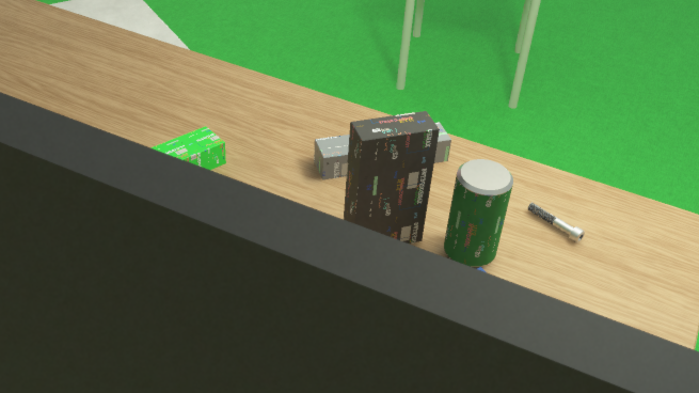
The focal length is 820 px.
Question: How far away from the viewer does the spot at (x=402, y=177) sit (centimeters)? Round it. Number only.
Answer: 95

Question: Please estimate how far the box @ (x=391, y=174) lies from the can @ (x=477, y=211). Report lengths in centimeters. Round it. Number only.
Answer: 11

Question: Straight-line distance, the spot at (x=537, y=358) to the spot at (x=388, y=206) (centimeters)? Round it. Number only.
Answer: 78

